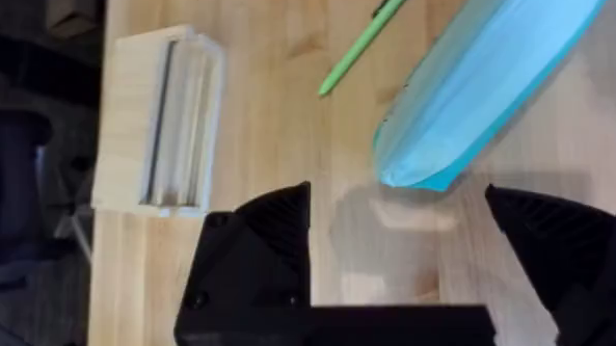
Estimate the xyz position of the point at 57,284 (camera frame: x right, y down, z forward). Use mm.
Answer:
(-1178, 523, 1791)

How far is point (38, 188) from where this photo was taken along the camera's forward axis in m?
1.170

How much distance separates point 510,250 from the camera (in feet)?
0.951

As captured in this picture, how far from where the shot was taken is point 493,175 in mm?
301

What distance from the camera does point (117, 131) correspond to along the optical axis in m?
0.397

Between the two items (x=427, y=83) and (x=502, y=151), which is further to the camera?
(x=502, y=151)

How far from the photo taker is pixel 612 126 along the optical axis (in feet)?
0.898

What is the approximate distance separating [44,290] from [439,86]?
7.135ft

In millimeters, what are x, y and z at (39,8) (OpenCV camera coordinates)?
(-1487, -911, 2123)

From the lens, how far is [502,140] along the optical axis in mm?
302

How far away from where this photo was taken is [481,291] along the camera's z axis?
0.966 feet

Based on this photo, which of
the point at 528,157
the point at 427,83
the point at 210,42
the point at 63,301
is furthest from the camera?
the point at 63,301

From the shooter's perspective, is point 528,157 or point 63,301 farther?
point 63,301

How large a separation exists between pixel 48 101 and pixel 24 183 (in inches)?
40.33

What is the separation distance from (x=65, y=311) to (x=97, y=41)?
4.157 ft

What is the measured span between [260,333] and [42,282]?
2214 mm

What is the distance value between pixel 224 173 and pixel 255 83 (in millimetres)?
101

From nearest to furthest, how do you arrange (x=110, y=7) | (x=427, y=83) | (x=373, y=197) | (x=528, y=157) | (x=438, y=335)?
1. (x=438, y=335)
2. (x=427, y=83)
3. (x=528, y=157)
4. (x=373, y=197)
5. (x=110, y=7)

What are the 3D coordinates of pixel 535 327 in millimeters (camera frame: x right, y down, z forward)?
(168, 114, 277)

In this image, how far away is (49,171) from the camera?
174.6cm

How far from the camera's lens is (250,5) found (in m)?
0.421

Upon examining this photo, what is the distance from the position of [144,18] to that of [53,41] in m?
1.853

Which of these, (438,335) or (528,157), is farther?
(528,157)
